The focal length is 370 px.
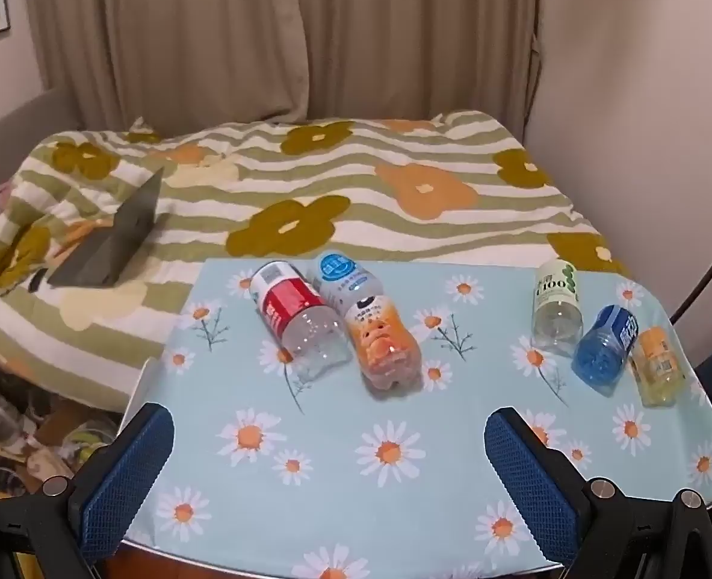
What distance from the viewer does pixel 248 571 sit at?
233mm

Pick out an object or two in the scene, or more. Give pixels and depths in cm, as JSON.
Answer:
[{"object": "red-label cup", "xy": [295, 313], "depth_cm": 36.7}, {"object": "orange cup", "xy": [385, 349], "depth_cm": 34.3}, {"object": "green-dot cup", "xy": [557, 304], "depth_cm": 38.6}, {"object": "flowered quilt", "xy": [334, 193], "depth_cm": 94.4}, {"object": "blue-white cup", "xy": [346, 280], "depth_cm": 40.3}, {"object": "blue cup", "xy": [608, 343], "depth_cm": 34.0}]

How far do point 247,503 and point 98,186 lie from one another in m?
1.12

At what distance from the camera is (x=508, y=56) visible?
128.7cm

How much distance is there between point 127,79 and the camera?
4.111ft

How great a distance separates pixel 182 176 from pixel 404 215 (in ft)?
2.28

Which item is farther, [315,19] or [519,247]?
[315,19]

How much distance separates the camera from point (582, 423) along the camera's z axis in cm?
33.5

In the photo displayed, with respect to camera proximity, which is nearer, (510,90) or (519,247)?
(519,247)

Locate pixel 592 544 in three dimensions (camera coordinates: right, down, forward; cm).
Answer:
(4.9, 5.0, 4.9)

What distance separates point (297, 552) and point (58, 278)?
35.61 inches

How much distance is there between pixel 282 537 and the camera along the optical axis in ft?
0.85

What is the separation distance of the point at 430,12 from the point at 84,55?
4.950ft

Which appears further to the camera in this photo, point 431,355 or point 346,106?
point 346,106

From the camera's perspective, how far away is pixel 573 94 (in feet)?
3.40

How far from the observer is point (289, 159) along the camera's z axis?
1.16 m

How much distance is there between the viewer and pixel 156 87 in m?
1.31

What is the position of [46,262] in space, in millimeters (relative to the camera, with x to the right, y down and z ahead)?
(-883, -88, 792)
